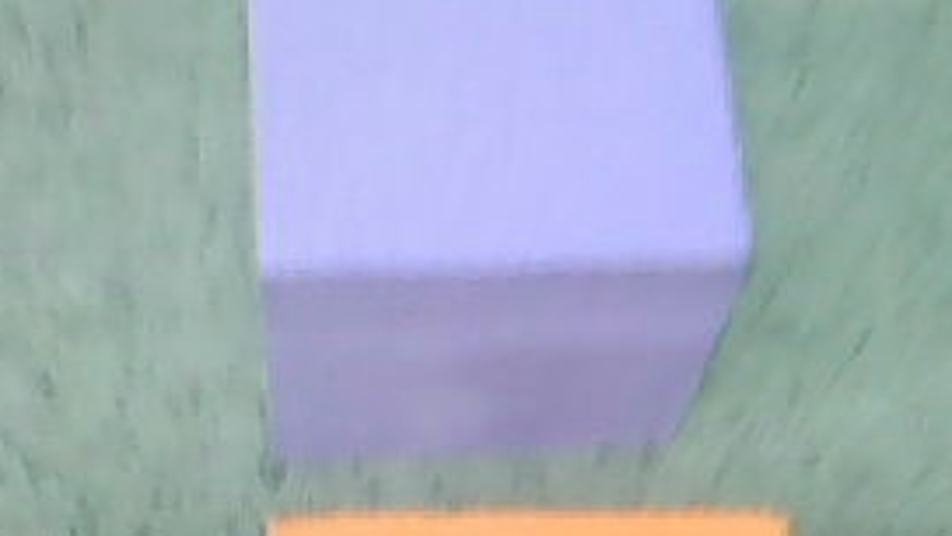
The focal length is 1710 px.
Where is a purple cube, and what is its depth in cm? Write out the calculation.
Location: (502, 194)
Endpoints: (255, 156), (734, 135)
Size in pixels = √((734 - 255)² + (156 - 135)²) = 479 px
True size ≈ 6.0 cm
Distance from the camera = focal length × true size / size in pixels = 1710 × 6.0 / 479 = 21.4 cm
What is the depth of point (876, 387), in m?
0.274
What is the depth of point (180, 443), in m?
0.254
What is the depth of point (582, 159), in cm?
21.5
